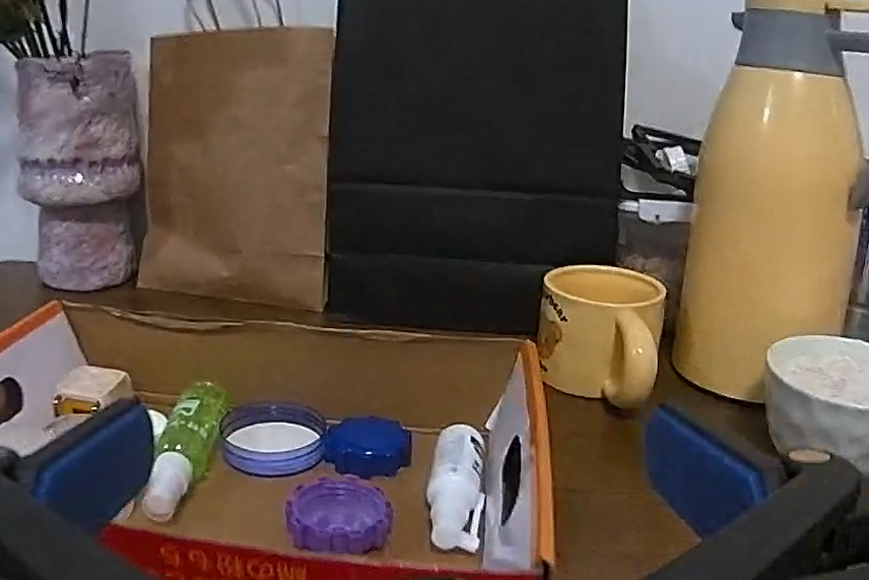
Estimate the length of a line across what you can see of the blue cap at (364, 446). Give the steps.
Real size ≈ 5.2 cm
Edges: (323, 446), (410, 446)
Size in pixels = 410 - 323 = 87 px
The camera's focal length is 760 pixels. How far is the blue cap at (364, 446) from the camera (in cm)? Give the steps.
Depth = focal length × real size / size in pixels = 760 × 5.2 / 87 = 45.4 cm
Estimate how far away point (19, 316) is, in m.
0.66
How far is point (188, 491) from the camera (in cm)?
40.6
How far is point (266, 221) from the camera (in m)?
0.71
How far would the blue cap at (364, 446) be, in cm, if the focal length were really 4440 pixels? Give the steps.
Depth = focal length × real size / size in pixels = 4440 × 5.2 / 87 = 265.4 cm
